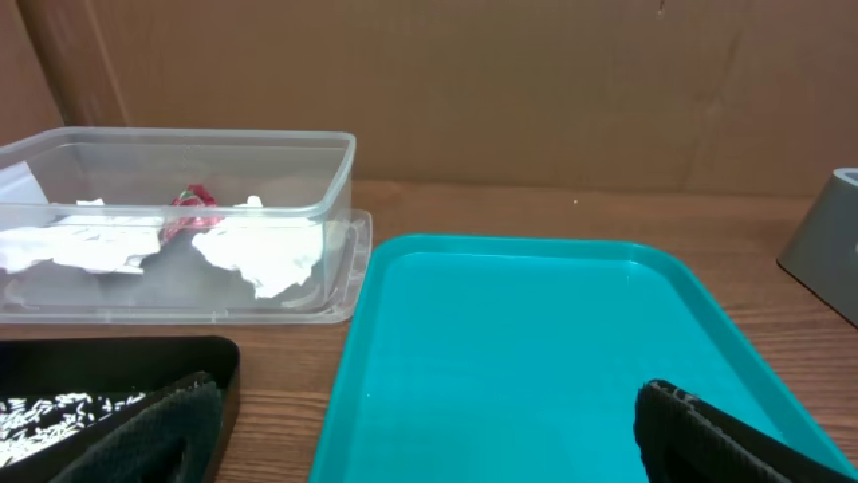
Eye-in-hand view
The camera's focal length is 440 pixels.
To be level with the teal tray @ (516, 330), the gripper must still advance 22 centimetres.
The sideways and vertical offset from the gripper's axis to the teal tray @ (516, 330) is 7 centimetres right and 15 centimetres down.
